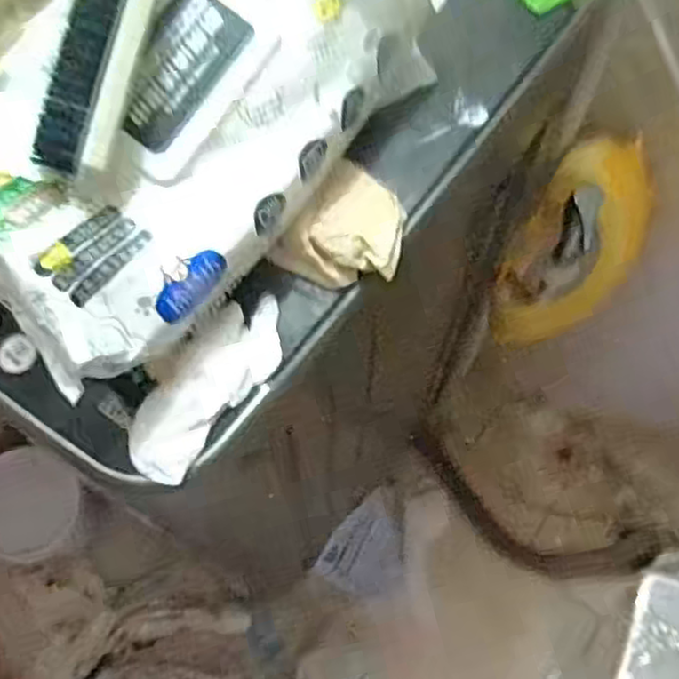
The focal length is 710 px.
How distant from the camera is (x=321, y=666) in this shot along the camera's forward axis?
105.0cm

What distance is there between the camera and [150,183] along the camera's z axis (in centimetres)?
34.7

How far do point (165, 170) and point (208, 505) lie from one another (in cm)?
84.9

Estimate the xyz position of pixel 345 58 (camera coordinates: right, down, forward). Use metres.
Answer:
(0.003, -0.141, 0.361)

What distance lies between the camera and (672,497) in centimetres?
116.7

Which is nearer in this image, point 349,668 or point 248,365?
point 248,365

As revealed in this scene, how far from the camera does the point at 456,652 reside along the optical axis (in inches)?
43.44

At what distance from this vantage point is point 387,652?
3.533 ft

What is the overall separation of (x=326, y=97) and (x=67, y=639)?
3.318ft

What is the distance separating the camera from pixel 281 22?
1.151 ft

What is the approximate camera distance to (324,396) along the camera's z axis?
3.831ft

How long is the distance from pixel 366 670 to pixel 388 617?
0.08 m

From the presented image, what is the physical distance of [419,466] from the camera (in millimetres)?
1165

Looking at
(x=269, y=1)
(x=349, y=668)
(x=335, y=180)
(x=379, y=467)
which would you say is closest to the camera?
(x=269, y=1)

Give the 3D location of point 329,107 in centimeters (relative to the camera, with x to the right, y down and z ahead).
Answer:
(-0.5, -11.7, 36.4)

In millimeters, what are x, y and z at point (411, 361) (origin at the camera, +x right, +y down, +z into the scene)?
(118, 36, 1180)

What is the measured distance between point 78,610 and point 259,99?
984 mm

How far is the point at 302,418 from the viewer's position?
1160 millimetres

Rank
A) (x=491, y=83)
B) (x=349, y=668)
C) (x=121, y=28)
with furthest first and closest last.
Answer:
(x=349, y=668) > (x=491, y=83) > (x=121, y=28)

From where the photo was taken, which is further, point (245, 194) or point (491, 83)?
point (491, 83)

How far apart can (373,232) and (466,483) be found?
0.87m

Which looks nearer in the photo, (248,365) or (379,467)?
(248,365)

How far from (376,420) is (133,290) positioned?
86.8 centimetres
